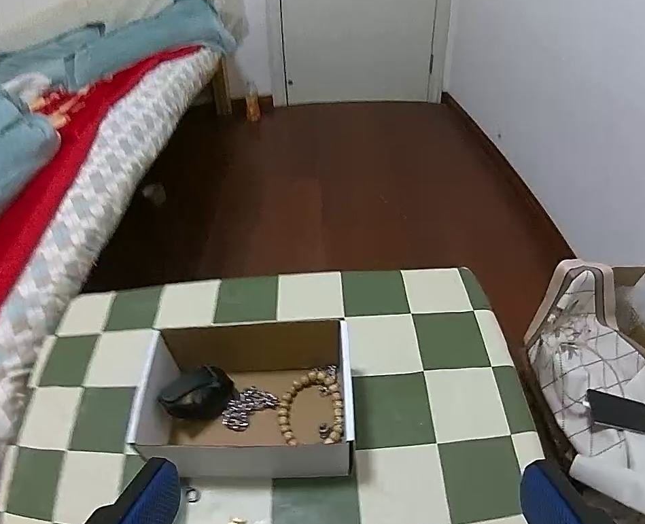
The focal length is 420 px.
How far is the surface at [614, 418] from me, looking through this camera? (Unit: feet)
1.9 ft
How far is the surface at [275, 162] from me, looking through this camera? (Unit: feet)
5.7 ft
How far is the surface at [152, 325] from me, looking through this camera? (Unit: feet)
1.6 ft
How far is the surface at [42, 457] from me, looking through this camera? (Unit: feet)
1.1 ft
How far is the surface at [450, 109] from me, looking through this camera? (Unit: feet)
7.1 ft
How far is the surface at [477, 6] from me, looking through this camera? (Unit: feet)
5.3 ft
